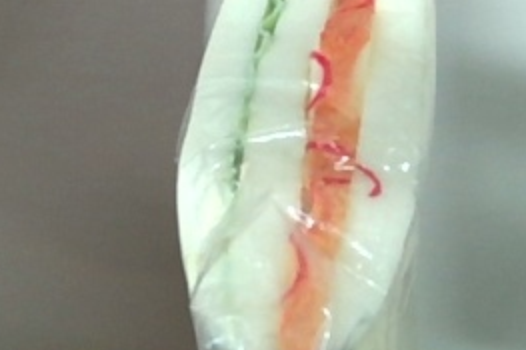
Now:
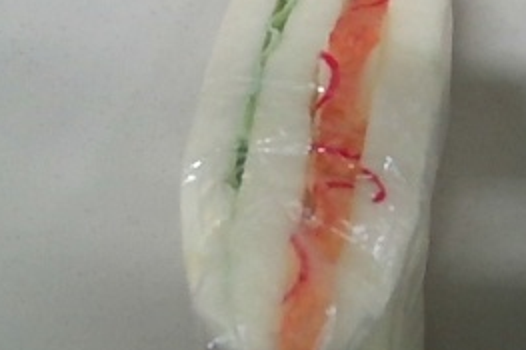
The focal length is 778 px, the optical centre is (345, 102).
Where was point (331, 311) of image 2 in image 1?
moved
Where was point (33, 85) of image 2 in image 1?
[471, 111]
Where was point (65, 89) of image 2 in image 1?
[495, 117]
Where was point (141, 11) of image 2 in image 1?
out of view
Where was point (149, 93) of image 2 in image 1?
out of view
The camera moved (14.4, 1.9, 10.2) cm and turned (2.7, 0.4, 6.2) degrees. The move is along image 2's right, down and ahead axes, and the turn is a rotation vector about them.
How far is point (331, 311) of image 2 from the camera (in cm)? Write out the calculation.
Same point in image 1: it moved, so can't triangulate
Estimated depth: about 12.3 cm
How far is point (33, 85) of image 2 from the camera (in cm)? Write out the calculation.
Same point in image 1: (471, 111)
Lens distortion: small
With the camera's turn undone = (471, 111) rotated by (-2.7, -0.4, -6.2) degrees = (468, 134)
Disparity in x = 468 - 33 = 435 px
Pixels from centre = 468 - 345 = 123 px
Depth = (focal length * move right - pixels from centre * move ahead) / disparity = (778 * 14.4 - 123 * 10.2) / 435 = (11203.2 - 1254.6) / 435 = 9948.6 / 435 = 22.9 cm
